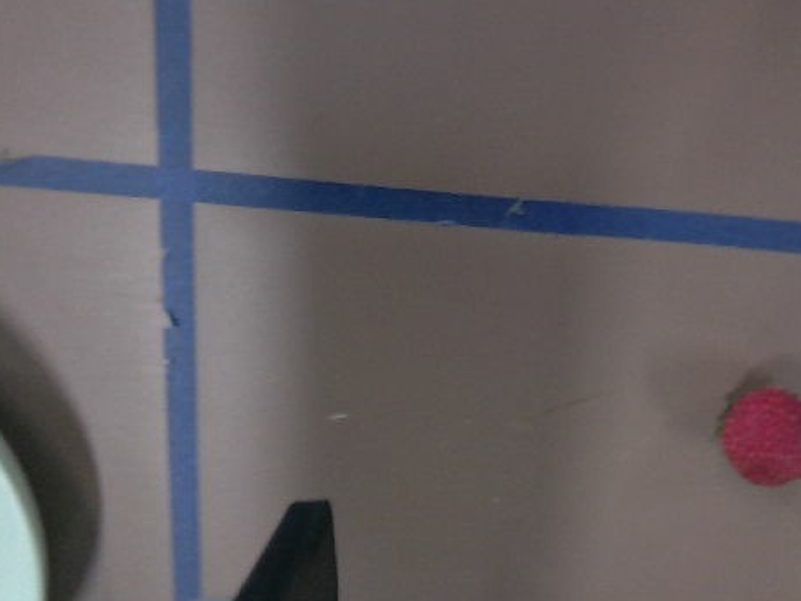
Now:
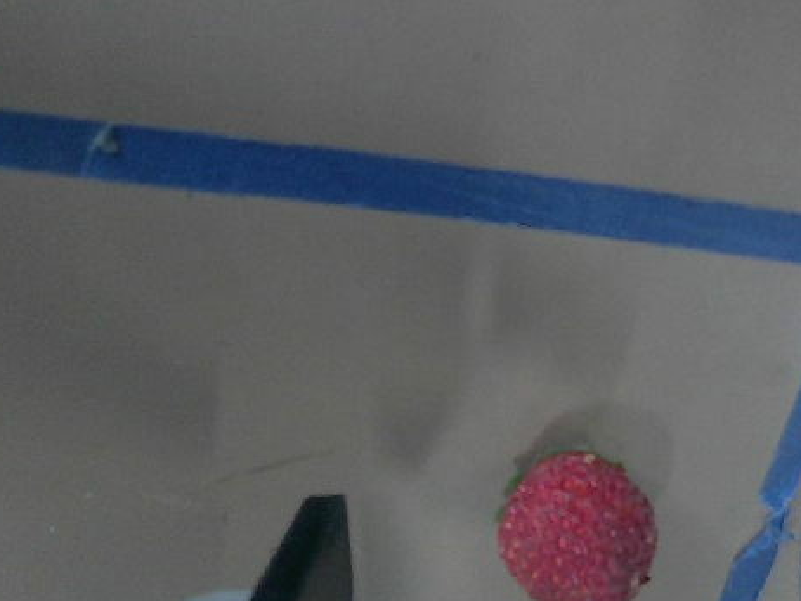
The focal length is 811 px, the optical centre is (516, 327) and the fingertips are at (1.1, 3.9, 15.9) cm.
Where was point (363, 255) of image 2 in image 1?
[648, 268]
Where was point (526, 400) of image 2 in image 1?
[733, 356]
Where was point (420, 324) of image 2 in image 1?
[675, 310]
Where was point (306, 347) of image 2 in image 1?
[609, 325]
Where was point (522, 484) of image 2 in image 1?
[733, 407]
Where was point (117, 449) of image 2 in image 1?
[494, 392]
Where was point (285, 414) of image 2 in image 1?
[592, 368]
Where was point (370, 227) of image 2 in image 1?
[654, 252]
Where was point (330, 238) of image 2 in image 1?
[631, 259]
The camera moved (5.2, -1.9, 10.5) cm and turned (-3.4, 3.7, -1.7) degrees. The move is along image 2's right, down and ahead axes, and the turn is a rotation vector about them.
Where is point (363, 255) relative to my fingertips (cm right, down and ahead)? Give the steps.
Same point in image 1: (648, 268)
Lens distortion: small
With the camera's turn undone = (648, 268) rotated by (3.4, -3.7, 1.7) degrees = (598, 223)
Shift in x = 598 − 363 = 235 px
Pixels from centre = 598 − 516 = 82 px
Depth = (focal length × move right − pixels from centre × move ahead) ÷ shift = (811 × 5.2 − 82 × 10.5) ÷ 235 = (4217.2 − 861) ÷ 235 = 3356.2 ÷ 235 = 14.3 cm
Right of the camera = (x − centre x) × depth ÷ focal length = (363 − 516) × 14.3 ÷ 811 = -2.7 cm
Down from the camera = (y − centre y) × depth ÷ focal length = (255 − 327) × 14.3 ÷ 811 = -1.3 cm
From the fingertips = (right, down, depth) − fingertips = (-2.7, -1.3, 14.3) − (1.1, 3.9, 15.9) = (-3.8, -5.2, -1.6) cm
Between the fingers? no
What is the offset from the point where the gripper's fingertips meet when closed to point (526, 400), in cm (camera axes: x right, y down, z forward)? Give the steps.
Same point in image 1: (733, 356)
Lens distortion: small
With the camera's turn undone = (733, 356) rotated by (3.4, -3.7, 1.7) degrees = (677, 313)
Shift in x = 677 − 526 = 151 px
Pixels from centre = 677 − 516 = 161 px
Depth = (focal length × move right − pixels from centre × move ahead) ÷ shift = (811 × 5.2 − 161 × 10.5) ÷ 151 = (4217.2 − 1690.5) ÷ 151 = 2526.7 ÷ 151 = 16.7 cm
Right of the camera = (x − centre x) × depth ÷ focal length = (526 − 516) × 16.7 ÷ 811 = 0.2 cm
Down from the camera = (y − centre y) × depth ÷ focal length = (400 − 327) × 16.7 ÷ 811 = 1.5 cm
From the fingertips = (right, down, depth) − fingertips = (0.2, 1.5, 16.7) − (1.1, 3.9, 15.9) = (-0.9, -2.4, 0.8) cm
Between the fingers? no
